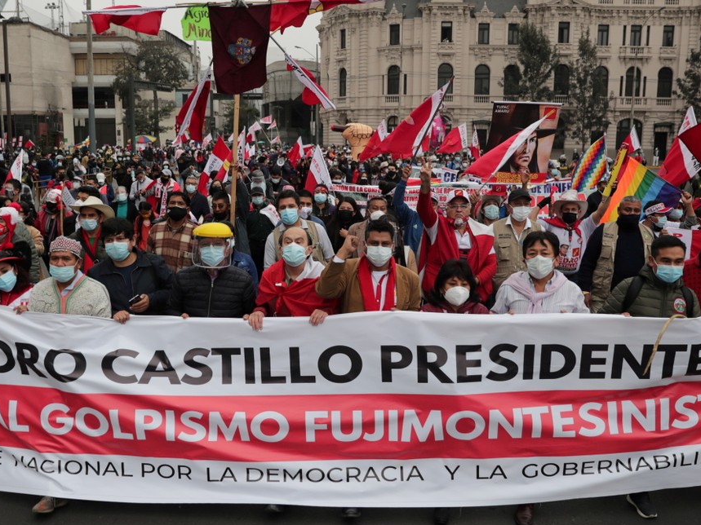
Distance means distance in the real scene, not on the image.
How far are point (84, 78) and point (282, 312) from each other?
63.5m

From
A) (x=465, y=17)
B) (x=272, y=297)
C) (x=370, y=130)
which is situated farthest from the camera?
(x=465, y=17)

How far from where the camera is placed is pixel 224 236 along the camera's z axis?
4.64m

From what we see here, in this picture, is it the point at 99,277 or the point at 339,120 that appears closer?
the point at 99,277

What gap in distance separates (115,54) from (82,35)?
19.7 feet

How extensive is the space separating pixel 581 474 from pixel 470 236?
2.57 metres

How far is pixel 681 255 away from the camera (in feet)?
14.2

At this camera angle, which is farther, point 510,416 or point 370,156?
point 370,156

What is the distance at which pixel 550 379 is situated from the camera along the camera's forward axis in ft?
13.3

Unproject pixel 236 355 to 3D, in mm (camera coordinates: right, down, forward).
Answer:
(-663, 541, 4057)

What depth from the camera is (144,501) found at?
3948 mm

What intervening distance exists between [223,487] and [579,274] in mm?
3561

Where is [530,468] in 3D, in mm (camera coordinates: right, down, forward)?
(1014, 1164, 4006)

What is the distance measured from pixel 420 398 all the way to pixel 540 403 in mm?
688

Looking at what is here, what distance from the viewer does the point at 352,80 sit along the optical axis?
2485 inches

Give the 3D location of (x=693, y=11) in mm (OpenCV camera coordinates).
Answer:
(29387, -21540, 60243)

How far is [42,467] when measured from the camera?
4043 millimetres

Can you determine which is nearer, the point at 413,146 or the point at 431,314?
the point at 431,314

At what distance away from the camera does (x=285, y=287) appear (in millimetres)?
4773

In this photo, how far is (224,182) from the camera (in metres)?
11.2

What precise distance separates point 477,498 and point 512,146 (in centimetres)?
500

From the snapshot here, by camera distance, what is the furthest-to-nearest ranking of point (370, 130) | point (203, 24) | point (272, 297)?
1. point (370, 130)
2. point (203, 24)
3. point (272, 297)

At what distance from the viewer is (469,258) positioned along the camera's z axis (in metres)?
5.84
